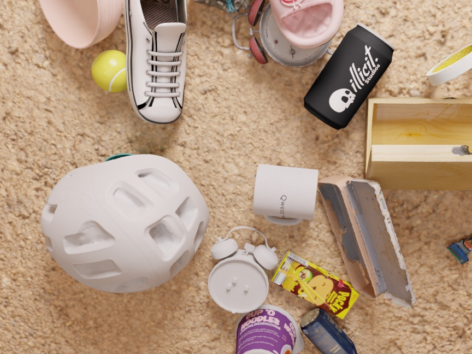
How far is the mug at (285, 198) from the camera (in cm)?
83.5
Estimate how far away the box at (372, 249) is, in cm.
80.7
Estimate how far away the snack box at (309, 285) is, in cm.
89.9
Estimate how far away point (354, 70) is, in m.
0.723
